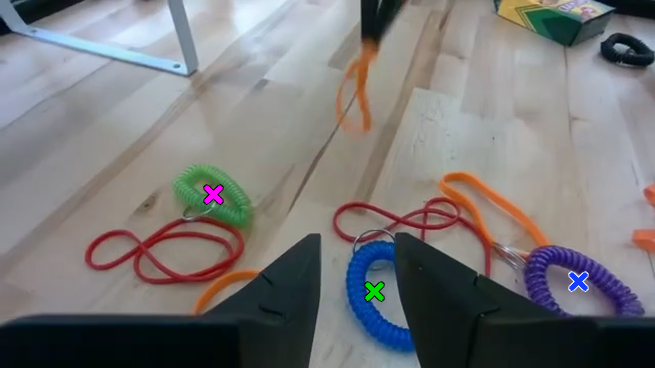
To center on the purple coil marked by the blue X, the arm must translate right.
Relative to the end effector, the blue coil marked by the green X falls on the right.
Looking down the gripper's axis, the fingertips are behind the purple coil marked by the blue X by 2.2 inches.
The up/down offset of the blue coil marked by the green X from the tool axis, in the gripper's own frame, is 2.2 inches down.
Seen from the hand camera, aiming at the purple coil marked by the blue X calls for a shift down.
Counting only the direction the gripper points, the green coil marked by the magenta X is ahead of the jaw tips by 3.9 inches.
